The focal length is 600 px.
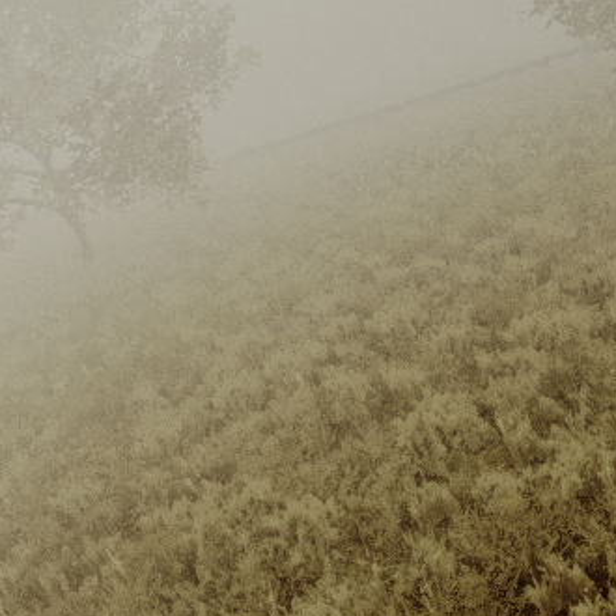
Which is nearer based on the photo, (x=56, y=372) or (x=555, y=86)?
(x=56, y=372)

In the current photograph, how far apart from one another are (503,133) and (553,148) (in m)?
4.12

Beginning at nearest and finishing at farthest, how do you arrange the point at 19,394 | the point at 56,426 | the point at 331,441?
the point at 331,441 < the point at 56,426 < the point at 19,394

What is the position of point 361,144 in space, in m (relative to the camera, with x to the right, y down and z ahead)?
(2.30, -7.30, 25.90)

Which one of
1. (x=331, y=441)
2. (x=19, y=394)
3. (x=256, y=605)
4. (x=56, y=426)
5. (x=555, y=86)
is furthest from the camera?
(x=555, y=86)

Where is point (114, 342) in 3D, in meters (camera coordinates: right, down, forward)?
(-3.77, 0.62, 11.50)

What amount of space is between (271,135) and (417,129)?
28.7 m

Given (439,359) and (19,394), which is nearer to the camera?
(439,359)

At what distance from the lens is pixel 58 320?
43.5 ft

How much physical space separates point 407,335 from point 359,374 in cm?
105

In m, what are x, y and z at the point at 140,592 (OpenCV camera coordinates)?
(-1.37, 2.26, 5.07)

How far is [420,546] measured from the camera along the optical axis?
452 centimetres

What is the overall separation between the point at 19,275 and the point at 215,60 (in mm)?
10723

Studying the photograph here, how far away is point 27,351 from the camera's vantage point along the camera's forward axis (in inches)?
492

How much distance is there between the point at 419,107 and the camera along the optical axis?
31.2m

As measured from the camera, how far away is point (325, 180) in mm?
19505

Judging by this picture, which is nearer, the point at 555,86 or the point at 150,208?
the point at 555,86

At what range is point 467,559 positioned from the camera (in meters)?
4.69

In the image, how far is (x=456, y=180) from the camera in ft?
47.4

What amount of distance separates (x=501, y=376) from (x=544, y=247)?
2740mm

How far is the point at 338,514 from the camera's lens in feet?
17.9

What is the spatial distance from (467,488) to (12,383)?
8283 mm

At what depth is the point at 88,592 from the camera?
5.66 meters
